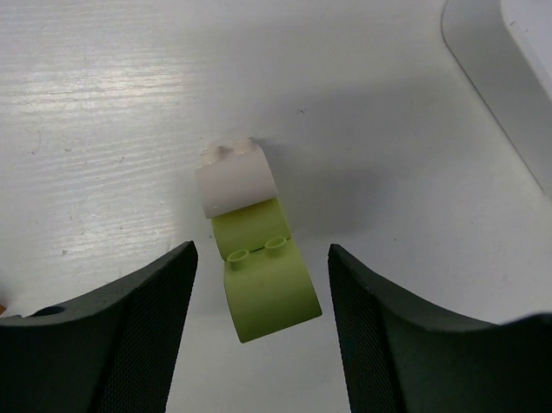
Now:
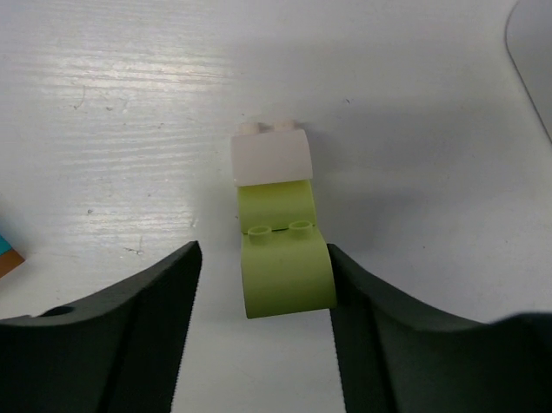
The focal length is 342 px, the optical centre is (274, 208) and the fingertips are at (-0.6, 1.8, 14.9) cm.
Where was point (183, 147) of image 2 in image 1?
[148, 177]
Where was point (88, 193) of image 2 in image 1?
[60, 235]
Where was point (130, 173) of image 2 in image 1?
[99, 209]
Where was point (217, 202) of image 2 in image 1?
[189, 225]
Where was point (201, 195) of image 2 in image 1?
[172, 221]
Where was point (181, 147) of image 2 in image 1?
[145, 178]
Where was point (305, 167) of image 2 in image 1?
[270, 189]
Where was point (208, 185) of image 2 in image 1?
[177, 210]
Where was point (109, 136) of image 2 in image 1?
[72, 176]
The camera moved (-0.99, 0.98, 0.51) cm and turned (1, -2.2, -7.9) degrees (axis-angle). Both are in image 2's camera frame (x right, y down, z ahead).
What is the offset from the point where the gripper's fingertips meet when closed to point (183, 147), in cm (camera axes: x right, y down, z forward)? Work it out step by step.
Same point in image 1: (148, 177)
Lens distortion: small
With the camera's turn undone = (148, 177) rotated by (-1, 2.2, 7.9) degrees = (168, 167)
Disparity in y = 167 - 147 = 20 px
Pixels from centre = 167 - 208 = -41 px
Depth = (focal length * move down - pixels from centre * move ahead) / disparity = (342 * 0.98 - (-41) * 0.51) / 20 = (335.16 - (-20.91)) / 20 = 356.07 / 20 = 17.8 cm
Right of the camera = (x - centre x) * depth / focal length = (183 - 274) * 17.8 / 342 = -4.7 cm
Down from the camera = (y - centre y) * depth / focal length = (147 - 208) * 17.8 / 342 = -3.2 cm
From the fingertips = (right, down, depth) - fingertips = (-4.7, -3.2, 17.8) - (-0.6, 1.8, 14.9) = (-4.1, -5.0, 2.9) cm
Between the fingers? no
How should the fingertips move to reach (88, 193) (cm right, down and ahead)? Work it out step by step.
Same point in image 1: (60, 235)
Lens distortion: small
With the camera's turn undone = (60, 235) rotated by (-1, 2.2, 7.9) degrees = (76, 212)
Disparity in y = 212 - 193 = 19 px
Pixels from centre = 212 - 208 = 4 px
Depth = (focal length * move down - pixels from centre * move ahead) / disparity = (342 * 0.98 - 4 * 0.51) / 19 = (335.16 - 2.04) / 19 = 333.12 / 19 = 17.5 cm
Right of the camera = (x - centre x) * depth / focal length = (88 - 274) * 17.5 / 342 = -9.5 cm
Down from the camera = (y - centre y) * depth / focal length = (193 - 208) * 17.5 / 342 = -0.8 cm
From the fingertips = (right, down, depth) - fingertips = (-9.5, -0.8, 17.5) - (-0.6, 1.8, 14.9) = (-8.9, -2.6, 2.6) cm
Between the fingers? no
